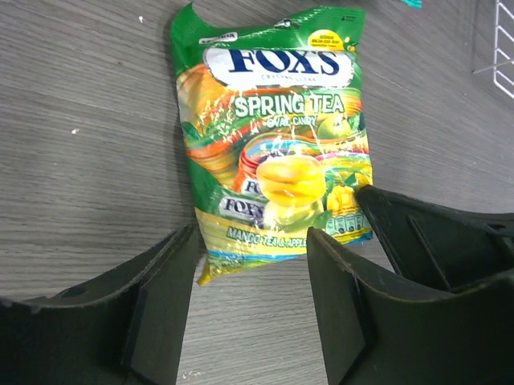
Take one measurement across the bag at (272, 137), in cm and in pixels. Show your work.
Real size: about 14.0 cm
Endpoints: (267, 26), (278, 260)
Apparent size = sqrt((278 - 267)^2 + (260 - 26)^2) = 234 px
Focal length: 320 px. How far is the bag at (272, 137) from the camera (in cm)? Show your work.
Depth = focal length * real size / apparent size = 320 * 14.0 / 234 = 19.1 cm
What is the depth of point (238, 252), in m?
0.179
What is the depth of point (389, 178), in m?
0.305
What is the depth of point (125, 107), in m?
0.168
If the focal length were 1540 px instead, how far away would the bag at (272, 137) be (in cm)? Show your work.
Depth = focal length * real size / apparent size = 1540 * 14.0 / 234 = 92.1 cm
